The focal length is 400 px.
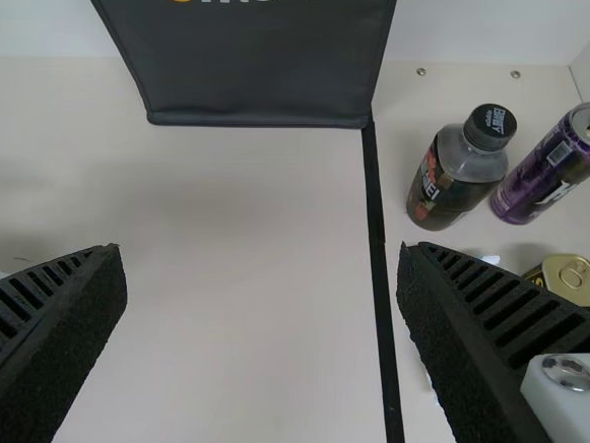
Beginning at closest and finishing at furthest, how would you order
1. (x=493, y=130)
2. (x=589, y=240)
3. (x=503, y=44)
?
(x=493, y=130) → (x=589, y=240) → (x=503, y=44)

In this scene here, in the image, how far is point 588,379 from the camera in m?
0.060

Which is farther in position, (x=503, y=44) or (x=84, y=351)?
(x=503, y=44)

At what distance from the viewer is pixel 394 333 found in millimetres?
431

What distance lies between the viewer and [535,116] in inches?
22.56

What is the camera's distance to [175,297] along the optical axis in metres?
0.441

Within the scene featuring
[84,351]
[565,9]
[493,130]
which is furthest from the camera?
[565,9]

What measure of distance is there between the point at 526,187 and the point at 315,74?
27.1cm

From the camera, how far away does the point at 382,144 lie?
1.775ft

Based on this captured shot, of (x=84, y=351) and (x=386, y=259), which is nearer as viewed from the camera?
(x=84, y=351)

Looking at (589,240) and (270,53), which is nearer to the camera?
(270,53)

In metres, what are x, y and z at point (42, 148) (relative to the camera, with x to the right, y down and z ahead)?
(-0.334, -0.096, 0.520)

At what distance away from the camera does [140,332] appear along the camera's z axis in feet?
1.385

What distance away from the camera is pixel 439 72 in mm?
604

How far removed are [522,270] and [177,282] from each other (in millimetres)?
403

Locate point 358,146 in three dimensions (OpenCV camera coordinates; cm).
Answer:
(8.6, -10.0, 53.8)

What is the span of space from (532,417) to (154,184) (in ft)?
1.632

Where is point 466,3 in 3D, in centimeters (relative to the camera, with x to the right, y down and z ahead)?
(22.6, -28.6, 52.7)

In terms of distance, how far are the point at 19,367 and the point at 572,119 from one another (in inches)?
17.63

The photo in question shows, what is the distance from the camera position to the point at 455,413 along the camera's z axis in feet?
0.256

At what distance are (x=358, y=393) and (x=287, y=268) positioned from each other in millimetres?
153

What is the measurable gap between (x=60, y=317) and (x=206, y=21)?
1.292 ft

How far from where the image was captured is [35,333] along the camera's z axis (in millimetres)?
74
